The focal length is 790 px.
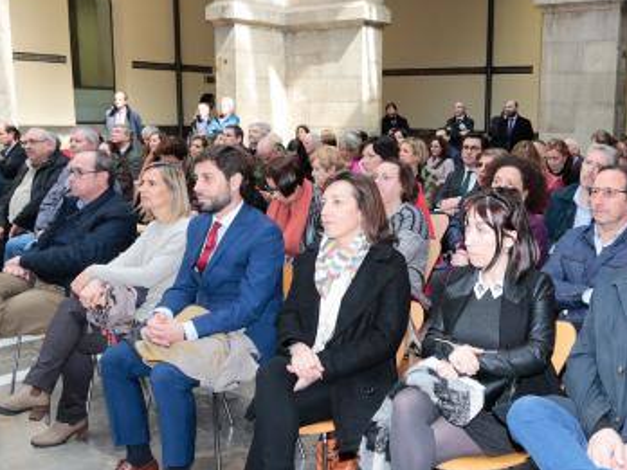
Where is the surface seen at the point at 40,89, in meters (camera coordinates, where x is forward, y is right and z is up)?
(15.86, -4.93, 2.66)

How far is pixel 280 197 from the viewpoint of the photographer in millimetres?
4474

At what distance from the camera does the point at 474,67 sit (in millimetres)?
16578

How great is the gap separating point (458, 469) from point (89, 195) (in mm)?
2527

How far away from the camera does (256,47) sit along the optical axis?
12.2 meters

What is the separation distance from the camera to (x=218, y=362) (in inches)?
117

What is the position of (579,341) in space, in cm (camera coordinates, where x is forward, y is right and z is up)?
(218, 77, -31)

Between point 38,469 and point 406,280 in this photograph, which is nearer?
point 406,280

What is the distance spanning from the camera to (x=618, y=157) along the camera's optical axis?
4.58m

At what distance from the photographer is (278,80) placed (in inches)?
494

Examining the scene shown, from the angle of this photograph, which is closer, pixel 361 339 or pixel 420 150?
pixel 361 339

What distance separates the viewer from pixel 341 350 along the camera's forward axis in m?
2.62

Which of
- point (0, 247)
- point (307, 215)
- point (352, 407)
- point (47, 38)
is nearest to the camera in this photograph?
point (352, 407)

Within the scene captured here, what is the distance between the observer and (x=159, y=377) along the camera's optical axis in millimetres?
2902

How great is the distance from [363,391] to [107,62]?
1620 cm

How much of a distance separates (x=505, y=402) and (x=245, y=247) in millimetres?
1258

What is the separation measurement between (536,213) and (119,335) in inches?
87.3

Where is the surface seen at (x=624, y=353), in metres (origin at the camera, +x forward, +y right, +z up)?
(1.97, 0.82, -0.31)

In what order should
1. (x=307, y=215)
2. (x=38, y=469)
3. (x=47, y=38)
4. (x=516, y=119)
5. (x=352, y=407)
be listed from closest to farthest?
(x=352, y=407)
(x=38, y=469)
(x=307, y=215)
(x=516, y=119)
(x=47, y=38)

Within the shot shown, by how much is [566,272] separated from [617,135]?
20.5 feet

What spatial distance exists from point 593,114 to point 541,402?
7.93 meters

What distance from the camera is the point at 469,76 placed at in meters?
16.7
